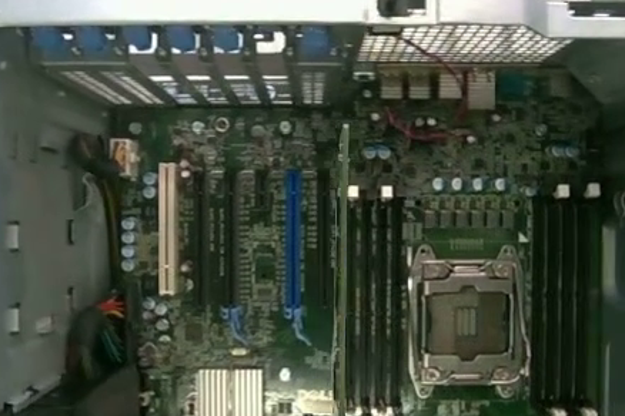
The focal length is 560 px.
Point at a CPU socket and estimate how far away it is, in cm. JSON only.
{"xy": [470, 339], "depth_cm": 37.6}
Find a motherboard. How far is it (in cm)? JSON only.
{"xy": [465, 205], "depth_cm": 37.7}
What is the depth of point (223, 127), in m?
0.376
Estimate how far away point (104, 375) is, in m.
0.318
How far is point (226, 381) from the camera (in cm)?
37.1
